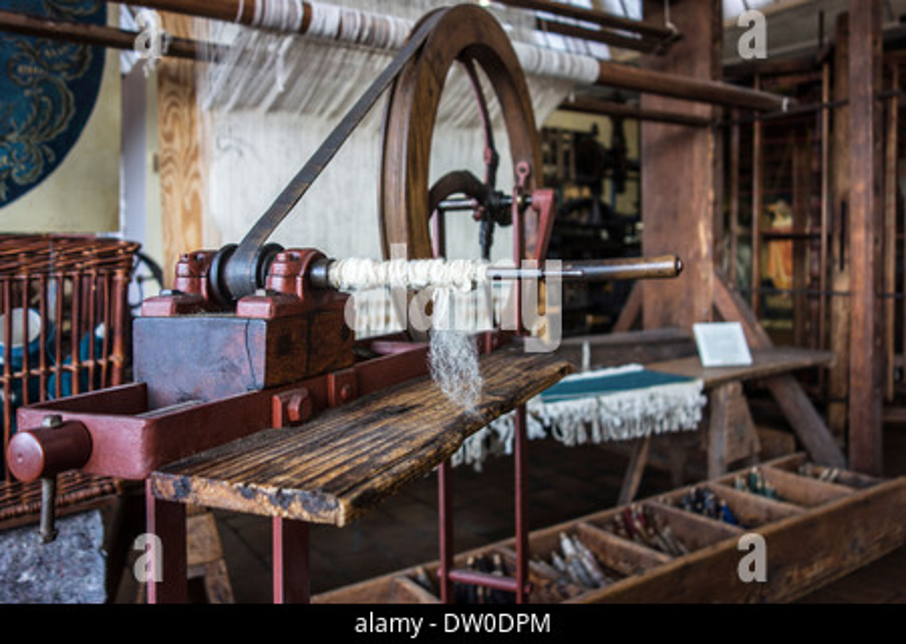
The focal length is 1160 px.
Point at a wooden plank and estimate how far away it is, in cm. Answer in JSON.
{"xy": [353, 445], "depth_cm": 116.0}
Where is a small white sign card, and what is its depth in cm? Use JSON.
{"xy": [721, 343], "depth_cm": 278.8}
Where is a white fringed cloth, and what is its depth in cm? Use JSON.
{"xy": [596, 411], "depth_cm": 236.7}
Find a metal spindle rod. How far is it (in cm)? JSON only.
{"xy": [558, 272], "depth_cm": 127.4}
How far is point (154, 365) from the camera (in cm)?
125.1
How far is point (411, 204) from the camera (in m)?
1.51
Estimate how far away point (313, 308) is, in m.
1.27
